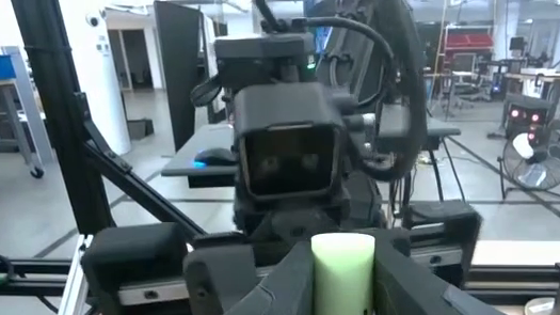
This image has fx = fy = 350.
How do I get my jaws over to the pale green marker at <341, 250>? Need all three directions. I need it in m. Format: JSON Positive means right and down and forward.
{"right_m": -0.002, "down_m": -0.010, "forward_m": -0.015}
